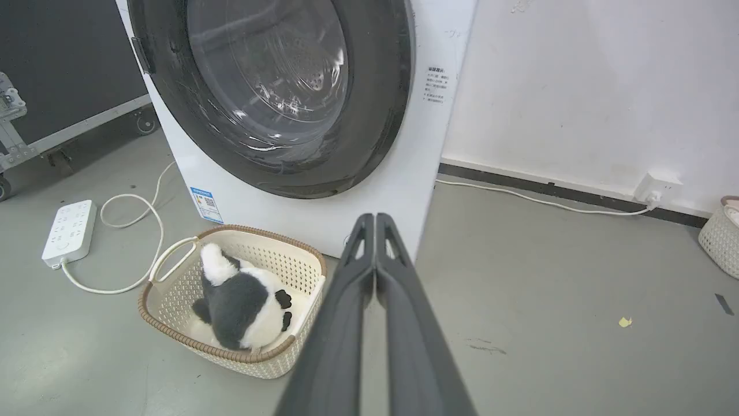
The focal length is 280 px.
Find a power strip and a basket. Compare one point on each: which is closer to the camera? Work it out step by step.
Power strip: at (70, 234), depth ≈ 74.0 cm
Basket: at (280, 255), depth ≈ 61.6 cm
Comparison: 61.6 < 74.0
Answer: basket
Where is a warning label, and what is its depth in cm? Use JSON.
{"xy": [201, 195], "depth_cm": 73.4}
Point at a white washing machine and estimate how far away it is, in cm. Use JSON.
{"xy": [301, 87], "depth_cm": 50.4}
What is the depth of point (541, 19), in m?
0.715
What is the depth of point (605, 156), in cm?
86.7
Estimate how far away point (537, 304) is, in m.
0.673
